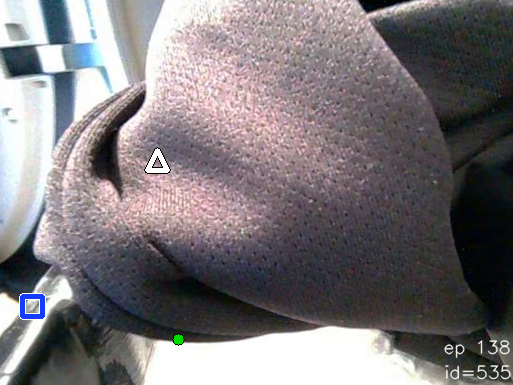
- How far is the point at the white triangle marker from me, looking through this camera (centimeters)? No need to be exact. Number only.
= 6
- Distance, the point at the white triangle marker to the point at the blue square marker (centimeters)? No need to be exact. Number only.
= 3
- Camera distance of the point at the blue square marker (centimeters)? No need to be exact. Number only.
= 6
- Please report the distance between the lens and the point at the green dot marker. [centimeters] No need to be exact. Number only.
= 6
